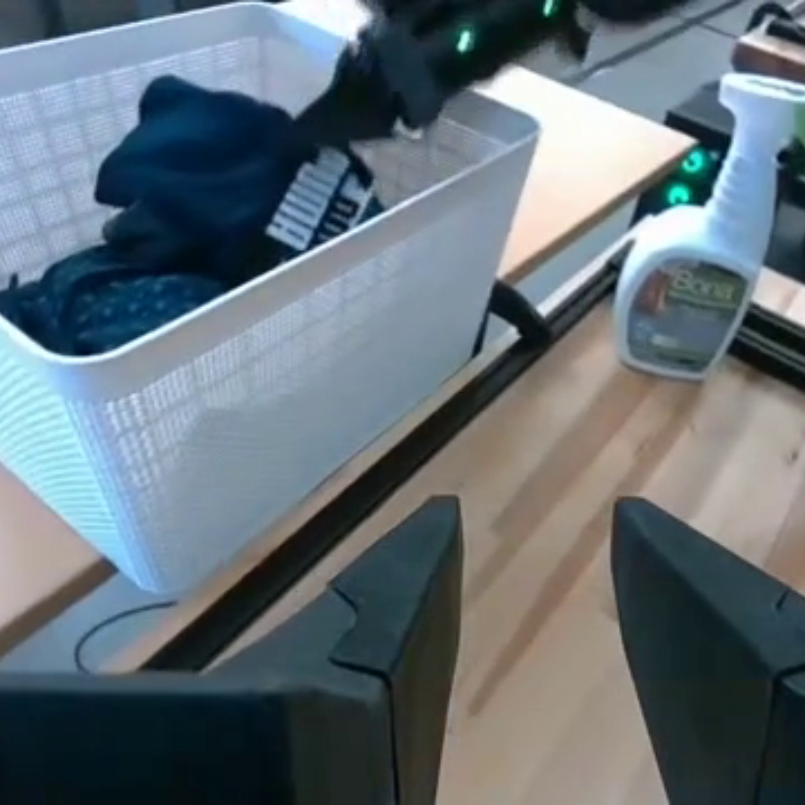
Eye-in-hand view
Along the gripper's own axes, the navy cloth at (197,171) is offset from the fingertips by 188 mm left, 42 mm up and 378 mm forward.
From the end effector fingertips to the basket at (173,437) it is 286 mm.
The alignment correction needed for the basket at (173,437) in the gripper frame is 159 mm left and 76 mm down.
